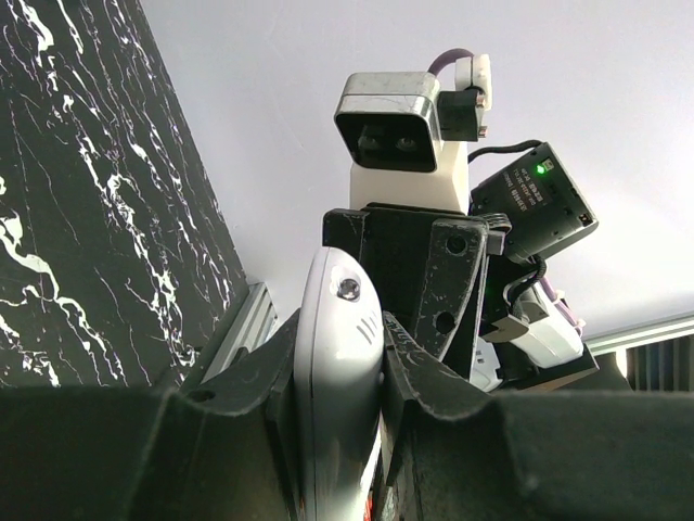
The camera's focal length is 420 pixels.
From where the picture was taken, pixel (x=587, y=319) is about 82.0 cm away.
Looking at pixel (x=480, y=297) and pixel (x=73, y=135), what sits nearer the lens is pixel (x=480, y=297).
Of the two, pixel (x=462, y=354) and pixel (x=67, y=49), the one nearest the camera is pixel (x=462, y=354).
The camera is separated from pixel (x=553, y=181) by 23.3 cm.
Relative to the camera, pixel (x=197, y=424) sits at a depth of 4.2 cm.
The distance separating pixel (x=553, y=181) and pixel (x=67, y=49) is roughly 43.7 cm.
